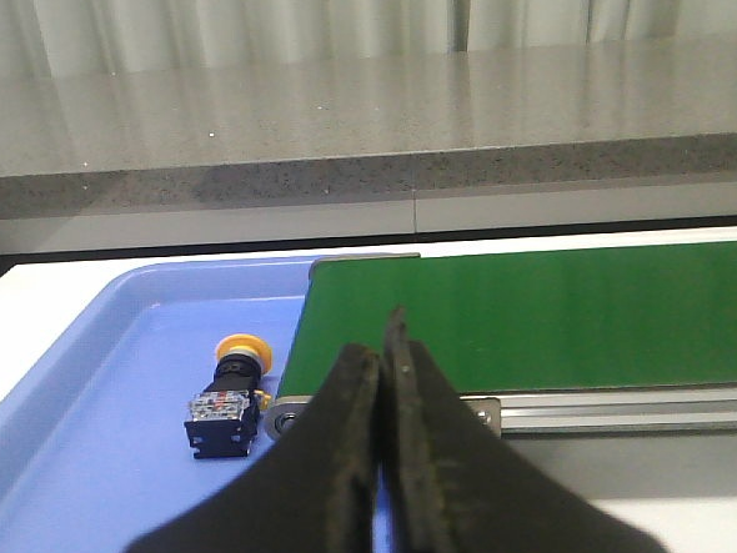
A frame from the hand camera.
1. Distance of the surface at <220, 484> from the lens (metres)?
Approx. 0.35m
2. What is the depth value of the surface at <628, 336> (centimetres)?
Approx. 33cm
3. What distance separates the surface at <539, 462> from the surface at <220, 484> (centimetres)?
Approx. 18cm
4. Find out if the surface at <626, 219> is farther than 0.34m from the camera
Yes
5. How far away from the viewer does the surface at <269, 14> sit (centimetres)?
Approx. 112cm
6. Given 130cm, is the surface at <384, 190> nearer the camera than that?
Yes
